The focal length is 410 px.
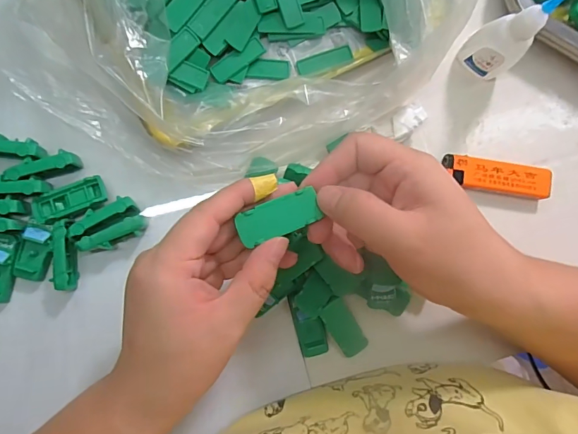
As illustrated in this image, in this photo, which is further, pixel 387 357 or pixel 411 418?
pixel 387 357

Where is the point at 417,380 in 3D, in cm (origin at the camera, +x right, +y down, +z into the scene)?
(8.3, 10.6, 26.7)

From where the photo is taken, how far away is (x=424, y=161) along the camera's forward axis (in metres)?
0.21

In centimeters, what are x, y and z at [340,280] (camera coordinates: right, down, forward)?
(3.5, 4.4, 27.9)

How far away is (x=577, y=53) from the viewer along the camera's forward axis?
1.008ft

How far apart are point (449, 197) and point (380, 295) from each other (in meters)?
0.10

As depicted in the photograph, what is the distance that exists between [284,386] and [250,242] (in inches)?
5.41

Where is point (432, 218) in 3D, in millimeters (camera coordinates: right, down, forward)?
(70, 1, 200)

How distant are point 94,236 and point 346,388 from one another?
0.19 metres

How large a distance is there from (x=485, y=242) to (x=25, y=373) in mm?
305

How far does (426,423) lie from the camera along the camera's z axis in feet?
0.78

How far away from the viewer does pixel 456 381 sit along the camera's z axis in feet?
0.86

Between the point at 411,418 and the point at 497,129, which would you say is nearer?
the point at 411,418

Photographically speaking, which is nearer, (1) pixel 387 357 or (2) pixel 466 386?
(2) pixel 466 386

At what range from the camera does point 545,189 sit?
30.7 centimetres

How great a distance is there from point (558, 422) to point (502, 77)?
9.47 inches

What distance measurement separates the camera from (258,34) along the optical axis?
11.60 inches

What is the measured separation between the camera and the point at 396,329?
0.994ft

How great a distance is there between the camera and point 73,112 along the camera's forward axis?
274mm

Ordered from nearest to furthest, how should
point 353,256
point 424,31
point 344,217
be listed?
1. point 344,217
2. point 353,256
3. point 424,31

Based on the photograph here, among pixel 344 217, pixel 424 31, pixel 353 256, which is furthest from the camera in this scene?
pixel 424 31

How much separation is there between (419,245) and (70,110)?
0.785 feet

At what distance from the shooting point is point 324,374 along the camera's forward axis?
0.30 meters
